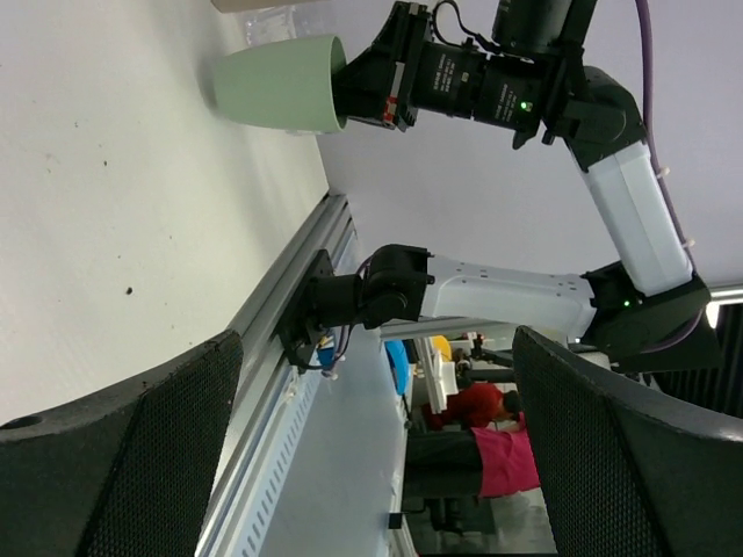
how far do I still have to push forward to be even with the mint cup located at (274,84)
Report lengths in cm. 28.7
The mint cup located at (274,84) right of the gripper? Yes or no? No.
